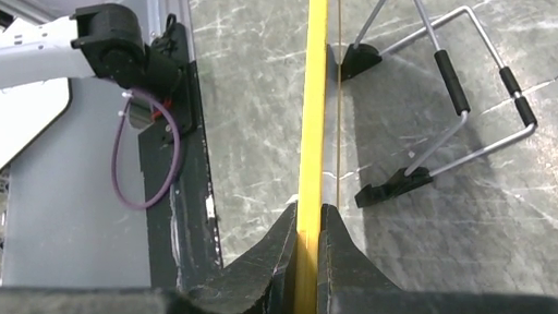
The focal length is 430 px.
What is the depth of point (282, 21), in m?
0.565
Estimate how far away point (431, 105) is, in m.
0.427
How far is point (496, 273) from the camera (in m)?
0.355
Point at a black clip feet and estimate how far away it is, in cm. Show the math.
Pixel: (400, 184)
Opposite edges: (356, 199), (429, 170)
Size in pixels = sqrt((429 - 356)^2 + (199 - 170)^2) = 79 px
Real size ≈ 7.8 cm
Distance from the camera = focal length * real size / size in pixels = 430 * 7.8 / 79 = 42.5 cm
